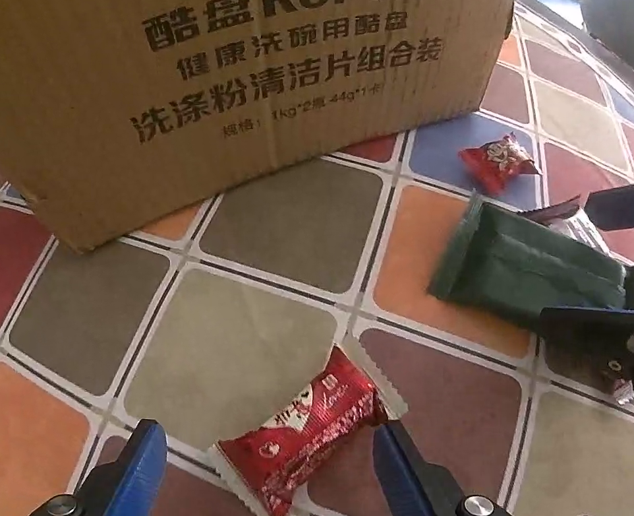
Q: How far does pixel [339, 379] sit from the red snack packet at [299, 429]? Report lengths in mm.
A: 20 millimeters
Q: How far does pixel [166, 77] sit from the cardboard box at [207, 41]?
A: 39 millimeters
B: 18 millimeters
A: B
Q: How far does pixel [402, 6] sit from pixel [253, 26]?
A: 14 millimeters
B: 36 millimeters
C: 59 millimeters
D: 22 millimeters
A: C
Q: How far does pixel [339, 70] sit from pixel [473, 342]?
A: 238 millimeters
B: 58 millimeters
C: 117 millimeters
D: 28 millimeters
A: C
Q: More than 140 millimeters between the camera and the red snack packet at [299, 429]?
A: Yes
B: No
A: B
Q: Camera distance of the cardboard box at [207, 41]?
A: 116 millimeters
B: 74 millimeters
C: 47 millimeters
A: A
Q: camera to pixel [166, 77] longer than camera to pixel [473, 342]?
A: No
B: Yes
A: A
